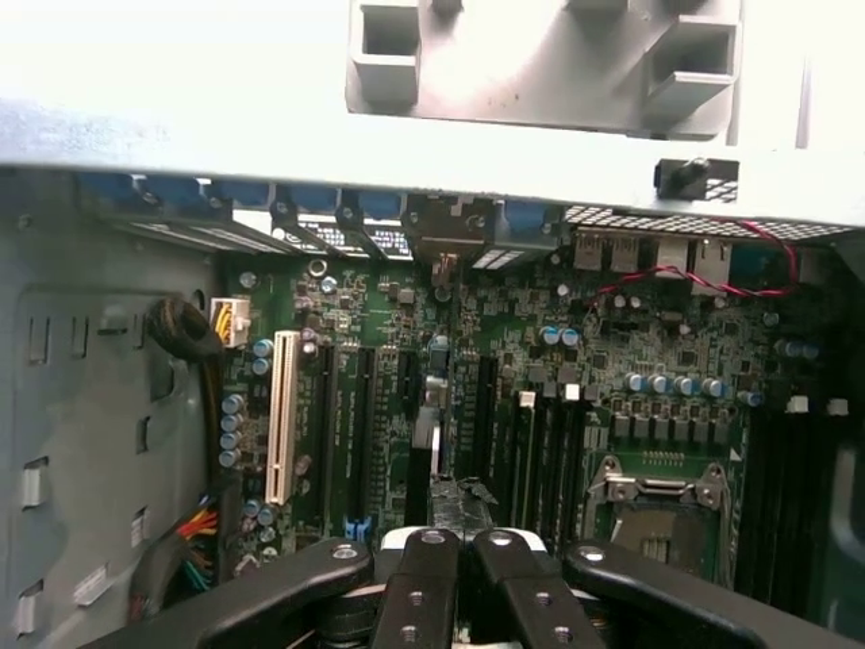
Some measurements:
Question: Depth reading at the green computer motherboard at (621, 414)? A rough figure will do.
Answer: ~27 cm

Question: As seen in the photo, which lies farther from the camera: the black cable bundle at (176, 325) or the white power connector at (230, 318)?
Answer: The white power connector

